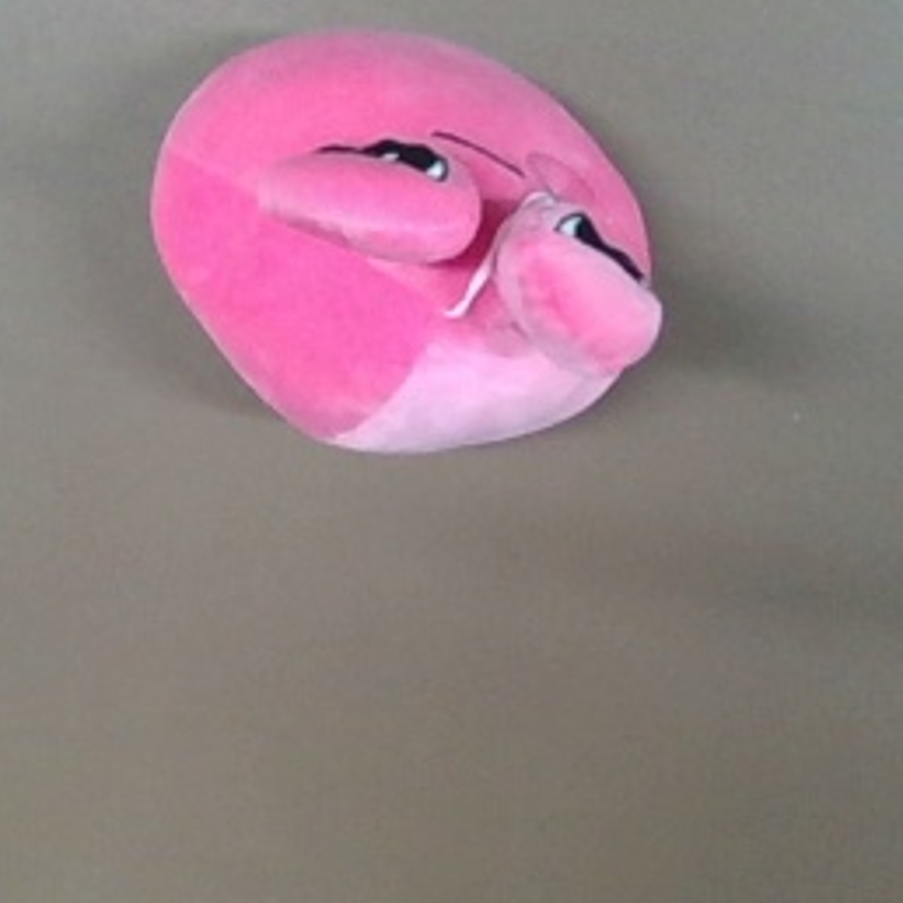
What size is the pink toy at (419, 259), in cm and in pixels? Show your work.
Actual size ≈ 16.9 cm
Endpoints: (225, 66), (572, 412)
Size in pixels = √((572 − 225)² + (412 − 66)²) = 490 px
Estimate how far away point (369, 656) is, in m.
0.608
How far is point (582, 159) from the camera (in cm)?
48.7
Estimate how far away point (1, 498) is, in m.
0.590
